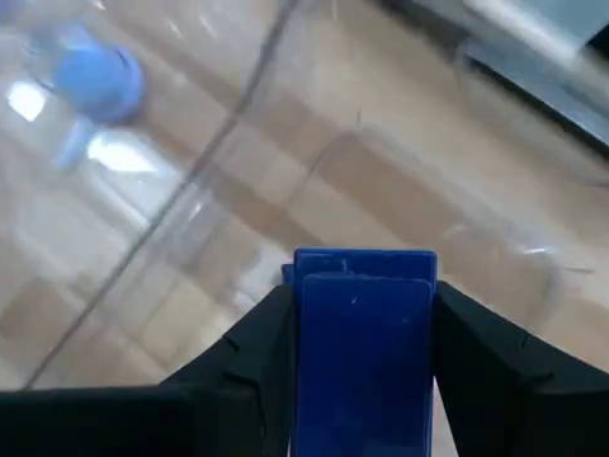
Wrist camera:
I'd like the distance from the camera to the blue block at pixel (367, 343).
88 millimeters

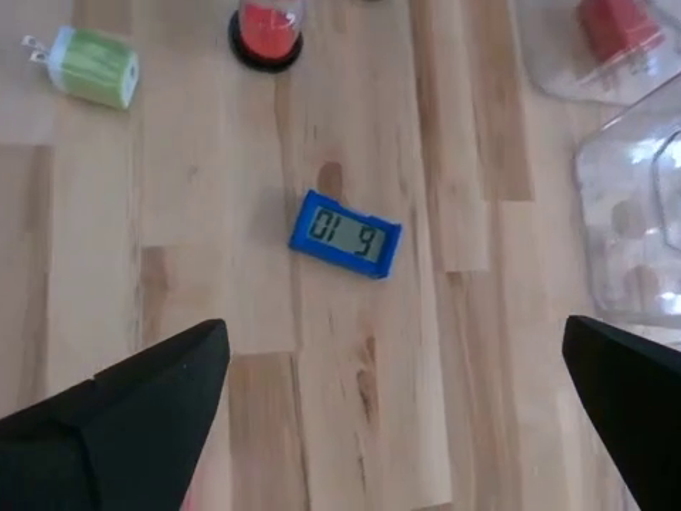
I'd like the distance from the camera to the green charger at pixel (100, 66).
241 millimeters

